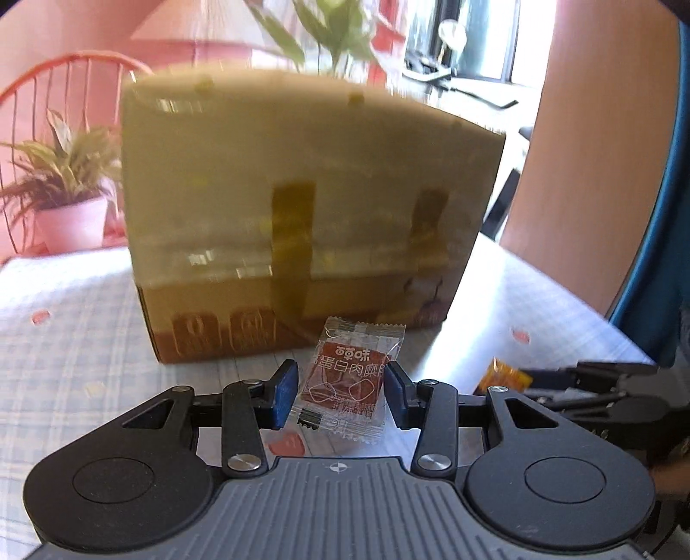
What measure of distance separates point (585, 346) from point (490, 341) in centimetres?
16.6

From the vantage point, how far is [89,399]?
0.613ft

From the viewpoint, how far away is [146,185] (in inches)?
6.20

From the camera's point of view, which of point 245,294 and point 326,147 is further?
point 245,294

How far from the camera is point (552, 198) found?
512 mm

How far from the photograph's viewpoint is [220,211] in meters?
0.184

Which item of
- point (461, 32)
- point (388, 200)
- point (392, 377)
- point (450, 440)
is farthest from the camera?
point (461, 32)

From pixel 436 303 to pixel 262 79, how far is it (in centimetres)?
25.5

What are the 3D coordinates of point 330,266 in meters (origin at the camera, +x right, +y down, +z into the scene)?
(-0.006, -0.018, 0.235)

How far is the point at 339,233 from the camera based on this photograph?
8.84 inches

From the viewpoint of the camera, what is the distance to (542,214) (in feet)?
1.771

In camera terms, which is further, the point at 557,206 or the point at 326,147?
the point at 557,206

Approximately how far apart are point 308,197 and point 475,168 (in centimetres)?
14.4

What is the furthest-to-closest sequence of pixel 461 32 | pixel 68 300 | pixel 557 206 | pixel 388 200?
pixel 461 32 > pixel 557 206 > pixel 68 300 > pixel 388 200

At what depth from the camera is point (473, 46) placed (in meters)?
1.323

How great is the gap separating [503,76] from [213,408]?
5.943 ft

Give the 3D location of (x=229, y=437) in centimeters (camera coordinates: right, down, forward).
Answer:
(-2.6, 3.5, 6.9)

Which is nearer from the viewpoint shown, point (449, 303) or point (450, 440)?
point (450, 440)

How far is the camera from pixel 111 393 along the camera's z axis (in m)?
0.199

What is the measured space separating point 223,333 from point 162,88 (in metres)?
0.179

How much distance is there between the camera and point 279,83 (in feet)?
0.493

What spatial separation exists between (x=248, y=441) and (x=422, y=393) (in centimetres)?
6.2

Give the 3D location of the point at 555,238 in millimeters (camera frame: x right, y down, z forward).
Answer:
(425, -103, 520)
